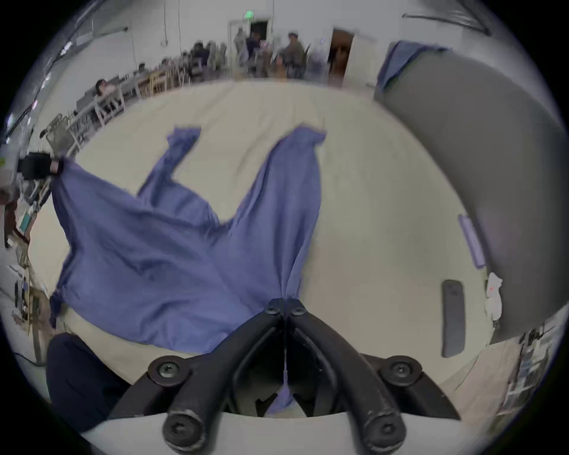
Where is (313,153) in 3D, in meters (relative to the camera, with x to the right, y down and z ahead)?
(0.073, -0.185, 0.391)

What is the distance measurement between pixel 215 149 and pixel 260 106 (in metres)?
0.360

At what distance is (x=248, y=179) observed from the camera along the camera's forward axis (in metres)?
0.322

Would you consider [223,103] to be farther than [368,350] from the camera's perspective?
Yes

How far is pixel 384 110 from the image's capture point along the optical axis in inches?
29.95

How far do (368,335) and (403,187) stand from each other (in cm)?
37.1

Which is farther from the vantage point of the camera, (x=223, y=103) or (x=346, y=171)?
(x=223, y=103)

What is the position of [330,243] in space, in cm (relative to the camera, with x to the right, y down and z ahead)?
(7.5, 2.6, 26.4)

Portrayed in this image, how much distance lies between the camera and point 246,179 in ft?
1.051

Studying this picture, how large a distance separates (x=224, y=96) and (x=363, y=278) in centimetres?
95.9

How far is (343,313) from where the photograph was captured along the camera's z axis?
20.8cm

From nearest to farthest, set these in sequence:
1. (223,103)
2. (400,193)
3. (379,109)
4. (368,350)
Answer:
(368,350)
(400,193)
(223,103)
(379,109)

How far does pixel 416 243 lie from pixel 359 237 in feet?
0.465

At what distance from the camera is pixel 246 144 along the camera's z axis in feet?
1.274

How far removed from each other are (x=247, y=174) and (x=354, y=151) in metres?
0.313

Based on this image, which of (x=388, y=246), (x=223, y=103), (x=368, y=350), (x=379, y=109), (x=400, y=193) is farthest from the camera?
(x=379, y=109)

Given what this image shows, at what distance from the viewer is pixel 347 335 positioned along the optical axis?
0.629ft

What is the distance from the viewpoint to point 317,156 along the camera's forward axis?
386mm

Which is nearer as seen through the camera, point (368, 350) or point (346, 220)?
point (368, 350)

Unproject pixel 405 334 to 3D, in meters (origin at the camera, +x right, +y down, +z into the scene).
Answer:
(0.194, 0.171, 0.187)

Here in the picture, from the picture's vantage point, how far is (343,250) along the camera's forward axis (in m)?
0.259

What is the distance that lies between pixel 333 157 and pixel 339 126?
0.228 metres

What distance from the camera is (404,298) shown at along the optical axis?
0.723 feet
